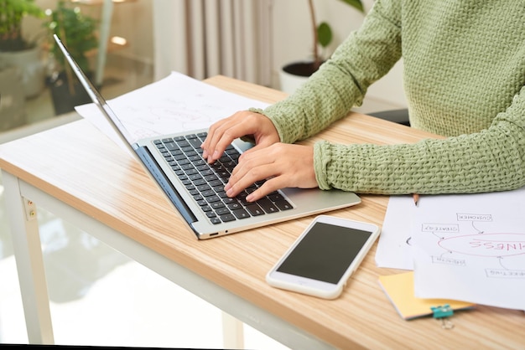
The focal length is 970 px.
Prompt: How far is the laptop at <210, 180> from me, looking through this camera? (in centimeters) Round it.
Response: Roughly 116 cm from the viewpoint.

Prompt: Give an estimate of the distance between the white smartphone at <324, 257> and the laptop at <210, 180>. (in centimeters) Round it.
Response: Close to 21 cm.

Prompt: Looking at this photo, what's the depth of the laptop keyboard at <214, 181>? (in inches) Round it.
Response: It's about 46 in away.

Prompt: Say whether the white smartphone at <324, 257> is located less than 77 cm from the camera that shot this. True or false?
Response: False

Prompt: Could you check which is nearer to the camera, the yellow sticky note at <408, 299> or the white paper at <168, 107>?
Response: The nearer one is the yellow sticky note.

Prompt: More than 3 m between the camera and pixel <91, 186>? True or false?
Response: False

